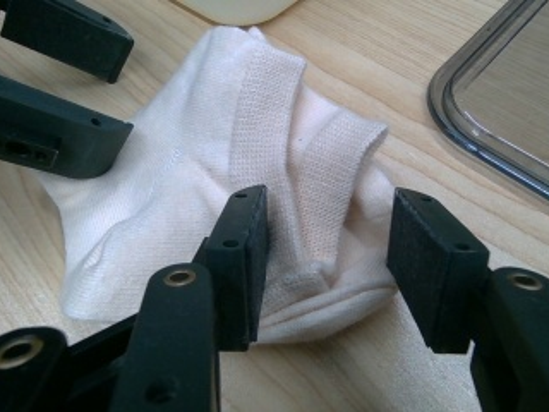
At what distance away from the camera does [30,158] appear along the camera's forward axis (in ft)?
0.36

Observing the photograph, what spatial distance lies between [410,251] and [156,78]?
0.13 meters

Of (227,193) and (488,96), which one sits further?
(488,96)

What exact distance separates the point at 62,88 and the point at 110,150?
0.211 ft

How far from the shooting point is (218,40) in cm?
10.9

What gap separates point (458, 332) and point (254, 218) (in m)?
0.05

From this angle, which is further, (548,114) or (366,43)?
(366,43)

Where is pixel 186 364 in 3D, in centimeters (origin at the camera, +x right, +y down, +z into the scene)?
(-1.1, 2.0, 4.8)

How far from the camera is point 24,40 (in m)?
0.14

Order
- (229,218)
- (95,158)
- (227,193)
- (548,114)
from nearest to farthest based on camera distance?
(229,218) → (227,193) → (95,158) → (548,114)

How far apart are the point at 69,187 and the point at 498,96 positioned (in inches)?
6.43

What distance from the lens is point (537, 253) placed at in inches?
4.42

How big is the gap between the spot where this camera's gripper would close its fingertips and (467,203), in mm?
51

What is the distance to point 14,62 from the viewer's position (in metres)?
0.17

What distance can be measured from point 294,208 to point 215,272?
31mm

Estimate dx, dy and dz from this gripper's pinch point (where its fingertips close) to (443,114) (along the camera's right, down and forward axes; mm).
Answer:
(49, -42, 29)

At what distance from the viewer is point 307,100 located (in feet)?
0.35

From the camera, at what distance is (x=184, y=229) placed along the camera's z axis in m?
0.09

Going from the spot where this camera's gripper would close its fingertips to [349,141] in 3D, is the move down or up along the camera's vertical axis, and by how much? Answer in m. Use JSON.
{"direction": "up", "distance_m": 0.023}

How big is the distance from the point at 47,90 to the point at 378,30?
0.15 metres

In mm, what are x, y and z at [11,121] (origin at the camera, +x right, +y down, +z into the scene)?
(-71, -23, 105)

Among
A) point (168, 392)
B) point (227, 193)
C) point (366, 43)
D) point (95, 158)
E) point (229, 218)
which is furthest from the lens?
point (366, 43)

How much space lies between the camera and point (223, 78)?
10.4 centimetres

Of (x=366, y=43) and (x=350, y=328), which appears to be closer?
(x=350, y=328)

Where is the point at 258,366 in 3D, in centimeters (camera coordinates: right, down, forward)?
(-0.4, 4.4, 10.2)

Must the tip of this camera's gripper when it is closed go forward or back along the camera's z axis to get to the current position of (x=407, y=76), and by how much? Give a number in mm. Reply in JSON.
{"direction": "forward", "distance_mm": 43}

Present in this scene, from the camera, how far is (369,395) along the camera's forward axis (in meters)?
0.10
